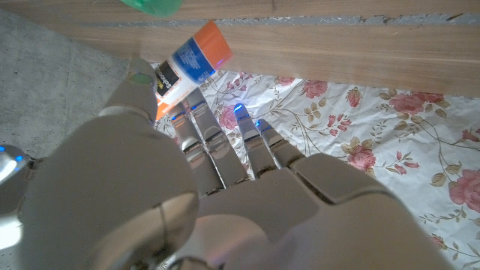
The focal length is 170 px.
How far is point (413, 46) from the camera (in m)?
0.243
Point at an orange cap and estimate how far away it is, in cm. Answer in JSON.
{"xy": [211, 40], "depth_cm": 10.8}
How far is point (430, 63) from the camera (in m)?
0.275
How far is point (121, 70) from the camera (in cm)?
76.8
